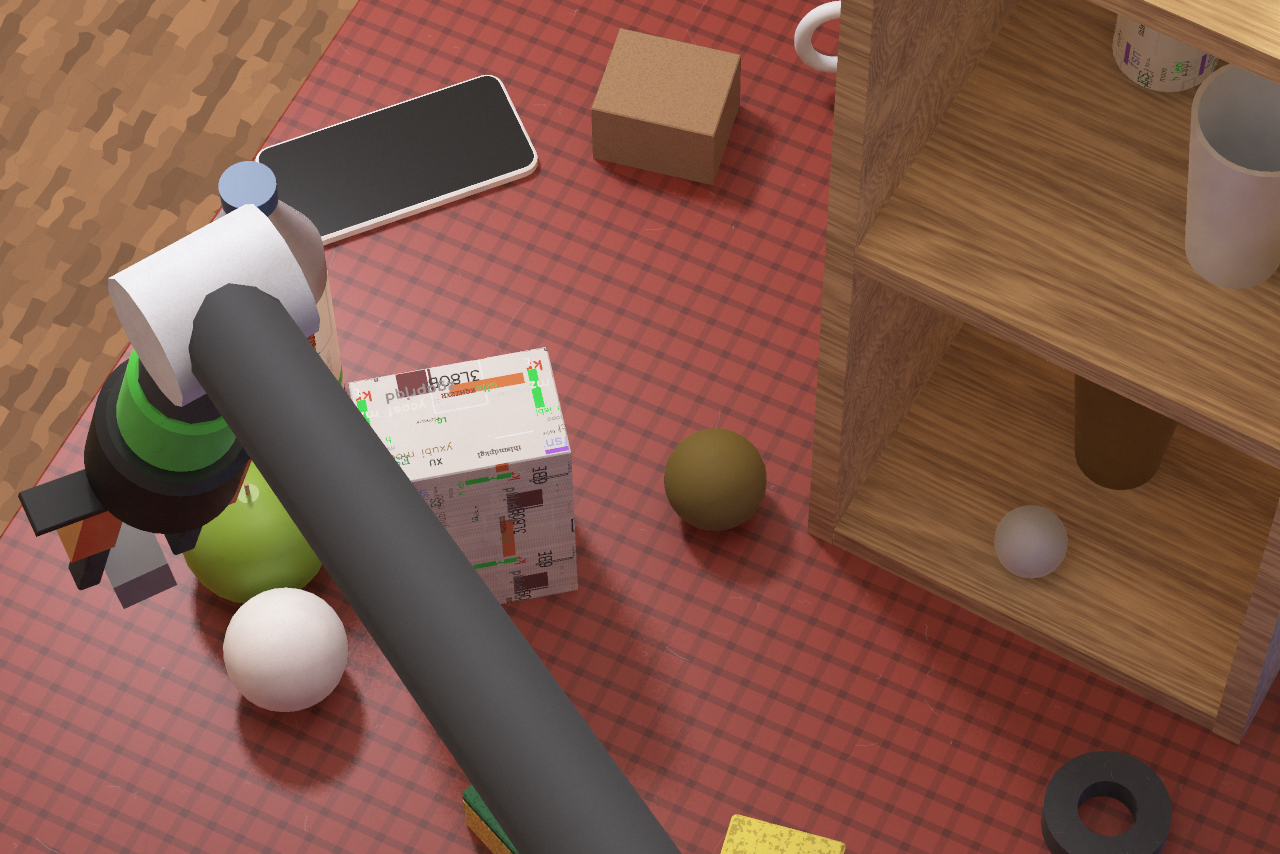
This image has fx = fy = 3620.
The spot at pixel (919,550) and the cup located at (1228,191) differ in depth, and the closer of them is the cup located at (1228,191).
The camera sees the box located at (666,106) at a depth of 2.10 m.
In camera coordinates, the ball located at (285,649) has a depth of 1.91 m.
